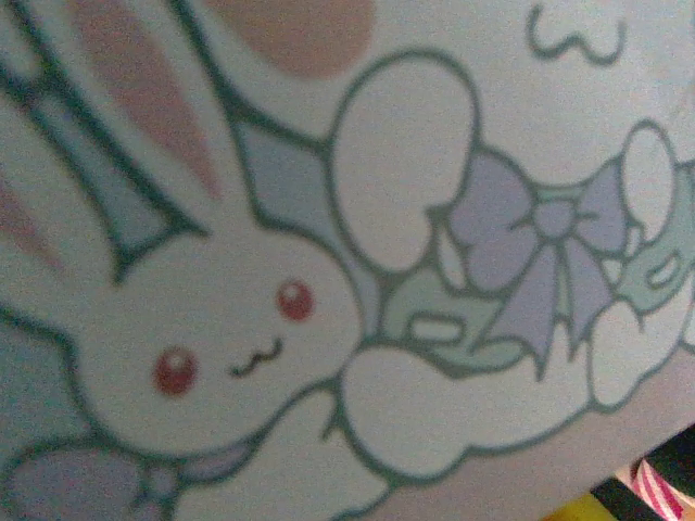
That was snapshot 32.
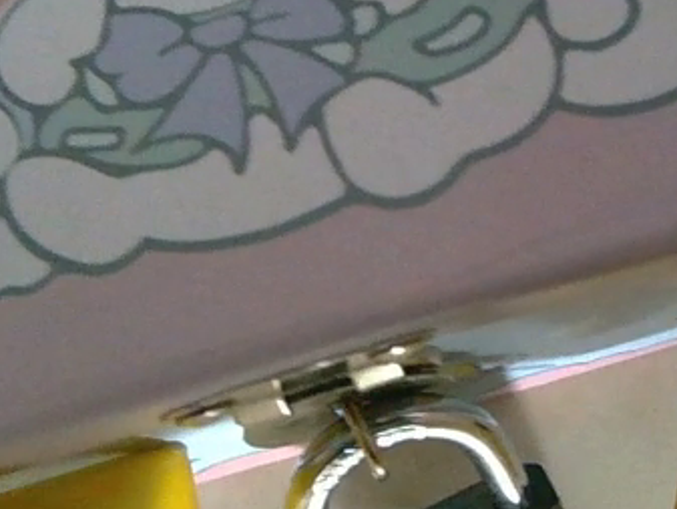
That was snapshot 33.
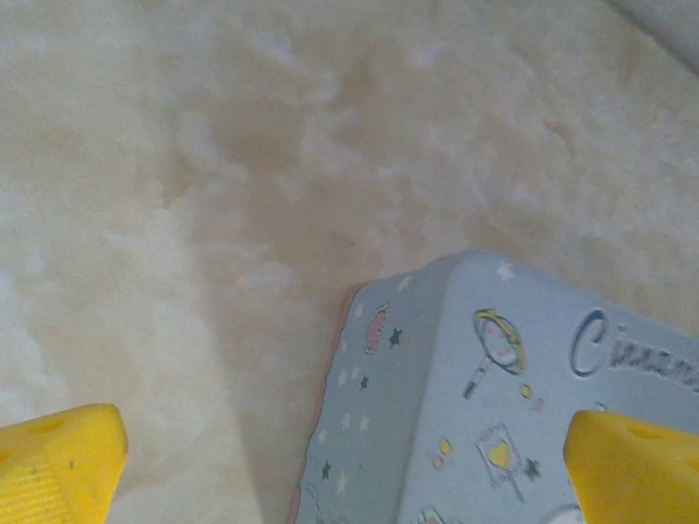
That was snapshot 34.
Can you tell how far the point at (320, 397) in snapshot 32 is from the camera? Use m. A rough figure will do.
0.03

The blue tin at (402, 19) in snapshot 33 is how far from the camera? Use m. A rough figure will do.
0.06

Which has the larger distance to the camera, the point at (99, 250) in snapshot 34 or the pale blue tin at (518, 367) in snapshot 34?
point at (99, 250) in snapshot 34

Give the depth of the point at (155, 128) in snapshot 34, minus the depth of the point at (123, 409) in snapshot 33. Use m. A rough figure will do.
0.11

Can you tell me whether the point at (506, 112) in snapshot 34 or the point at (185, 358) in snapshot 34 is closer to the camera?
point at (185, 358) in snapshot 34

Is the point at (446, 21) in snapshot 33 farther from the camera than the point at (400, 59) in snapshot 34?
no

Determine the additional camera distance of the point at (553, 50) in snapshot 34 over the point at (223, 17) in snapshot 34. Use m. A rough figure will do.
0.08

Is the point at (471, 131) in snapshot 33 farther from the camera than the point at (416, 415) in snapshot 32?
yes

